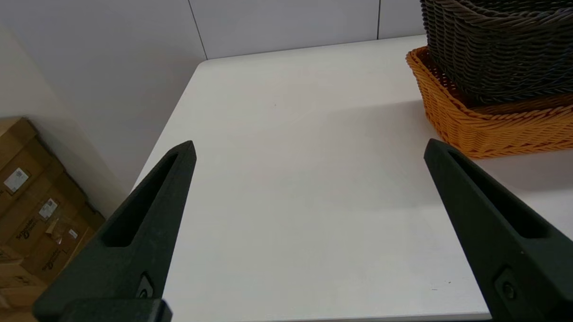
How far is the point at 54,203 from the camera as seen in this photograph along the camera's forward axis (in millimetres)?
867

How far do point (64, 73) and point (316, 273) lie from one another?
71.9 cm

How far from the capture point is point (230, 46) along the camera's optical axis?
0.663 m

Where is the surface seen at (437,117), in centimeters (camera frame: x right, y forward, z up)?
(20.2, 40.2, 5.8)

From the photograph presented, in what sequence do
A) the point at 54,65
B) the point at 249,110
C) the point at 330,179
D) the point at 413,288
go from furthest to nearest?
the point at 54,65 → the point at 249,110 → the point at 330,179 → the point at 413,288

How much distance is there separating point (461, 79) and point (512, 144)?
10.8 cm

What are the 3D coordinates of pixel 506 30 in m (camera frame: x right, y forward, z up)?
(0.200, 0.272, 0.119)

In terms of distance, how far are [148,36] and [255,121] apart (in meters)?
0.337

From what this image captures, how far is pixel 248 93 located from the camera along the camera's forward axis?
0.562 meters

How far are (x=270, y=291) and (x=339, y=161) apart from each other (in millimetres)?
192

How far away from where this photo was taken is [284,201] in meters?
0.372

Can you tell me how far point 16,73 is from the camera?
0.693 meters

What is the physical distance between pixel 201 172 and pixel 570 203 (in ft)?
1.452

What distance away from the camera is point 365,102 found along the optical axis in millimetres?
506

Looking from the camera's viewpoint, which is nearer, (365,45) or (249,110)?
(249,110)

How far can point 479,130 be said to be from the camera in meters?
0.330

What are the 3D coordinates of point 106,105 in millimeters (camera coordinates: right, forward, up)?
(-434, 742, 135)

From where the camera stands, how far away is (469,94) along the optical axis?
35.0 centimetres

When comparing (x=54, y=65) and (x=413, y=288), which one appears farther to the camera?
(x=54, y=65)

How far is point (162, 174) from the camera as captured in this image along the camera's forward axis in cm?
9.9

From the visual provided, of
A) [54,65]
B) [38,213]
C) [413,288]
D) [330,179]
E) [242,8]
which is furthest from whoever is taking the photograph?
[38,213]

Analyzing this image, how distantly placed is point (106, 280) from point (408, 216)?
1.074ft

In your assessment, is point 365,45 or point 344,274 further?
point 365,45
